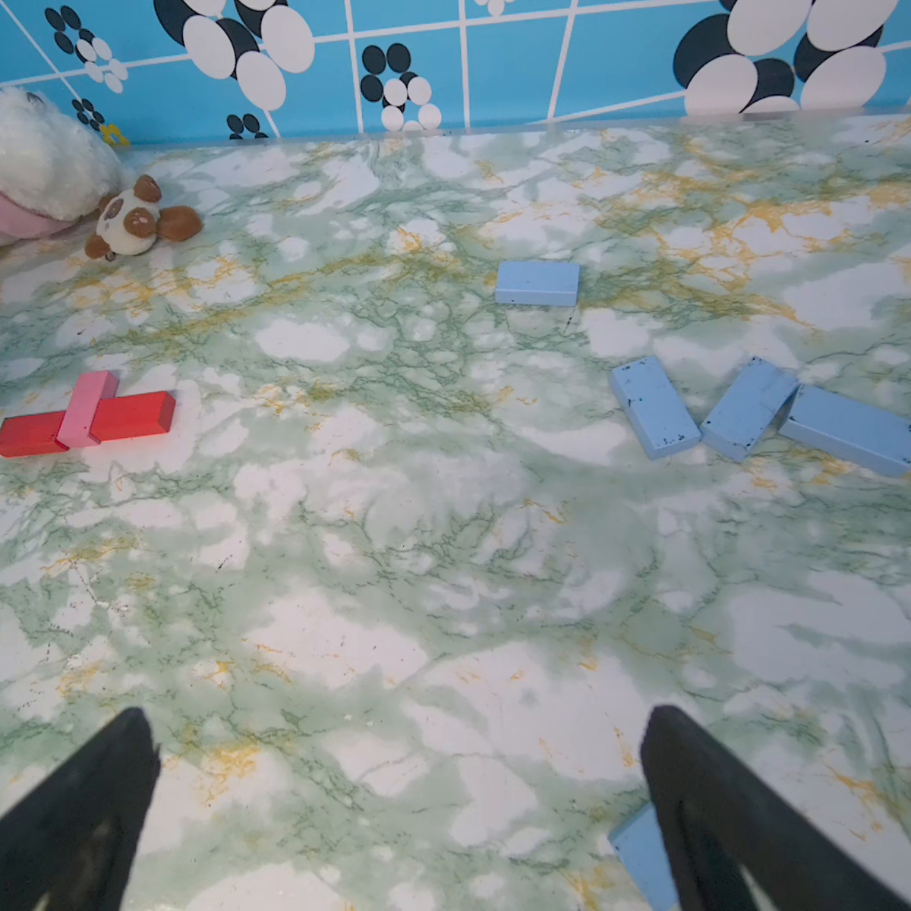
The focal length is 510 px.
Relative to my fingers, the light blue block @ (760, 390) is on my right.
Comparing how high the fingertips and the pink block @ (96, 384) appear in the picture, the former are lower.
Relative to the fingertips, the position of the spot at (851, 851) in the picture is lower.
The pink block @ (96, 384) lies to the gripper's left.
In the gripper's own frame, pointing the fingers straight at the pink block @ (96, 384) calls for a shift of 0.25 m left and 0.06 m down.
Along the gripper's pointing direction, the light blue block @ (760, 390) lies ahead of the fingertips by 0.23 m.
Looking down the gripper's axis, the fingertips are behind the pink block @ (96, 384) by 0.34 m.
